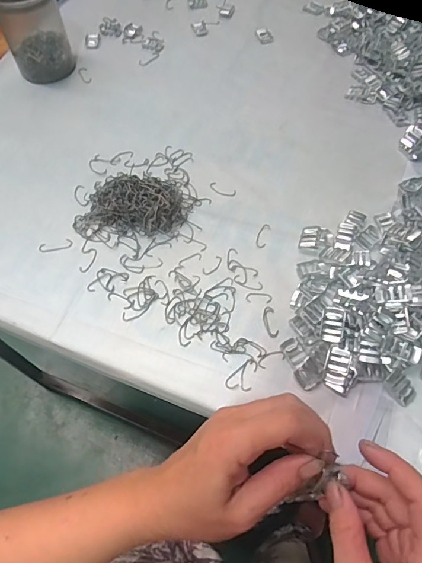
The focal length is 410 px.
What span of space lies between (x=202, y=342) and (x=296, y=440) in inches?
9.70

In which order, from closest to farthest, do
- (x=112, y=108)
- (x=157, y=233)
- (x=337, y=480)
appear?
(x=337, y=480) < (x=157, y=233) < (x=112, y=108)

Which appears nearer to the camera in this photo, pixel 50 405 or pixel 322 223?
pixel 322 223

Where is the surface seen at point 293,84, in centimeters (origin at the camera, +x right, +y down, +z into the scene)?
(14.2, -34.1, 70.2)

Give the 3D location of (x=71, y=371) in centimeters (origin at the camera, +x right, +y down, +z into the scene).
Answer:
(-44.8, 29.0, 130.0)

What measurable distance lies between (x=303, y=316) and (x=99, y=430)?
36.94 inches

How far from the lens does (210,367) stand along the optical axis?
0.460 meters

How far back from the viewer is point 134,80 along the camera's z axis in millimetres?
713

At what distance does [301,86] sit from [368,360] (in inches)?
19.51

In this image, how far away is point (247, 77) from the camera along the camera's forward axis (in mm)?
712

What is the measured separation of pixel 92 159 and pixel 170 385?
371 millimetres

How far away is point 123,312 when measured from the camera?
0.495m

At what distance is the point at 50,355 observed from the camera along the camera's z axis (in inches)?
51.63

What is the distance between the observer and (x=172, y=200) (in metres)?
0.555

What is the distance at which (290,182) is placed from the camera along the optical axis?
600mm

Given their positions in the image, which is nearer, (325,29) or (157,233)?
(157,233)

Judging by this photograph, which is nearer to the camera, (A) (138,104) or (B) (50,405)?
(A) (138,104)

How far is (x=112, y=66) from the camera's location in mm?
736

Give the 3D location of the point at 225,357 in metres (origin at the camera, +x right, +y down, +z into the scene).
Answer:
(0.017, 0.087, 0.464)

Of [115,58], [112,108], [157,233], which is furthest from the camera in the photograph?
[115,58]

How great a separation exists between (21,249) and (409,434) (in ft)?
1.714

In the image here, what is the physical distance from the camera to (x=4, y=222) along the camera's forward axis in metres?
0.576

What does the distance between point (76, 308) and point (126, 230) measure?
4.93 inches
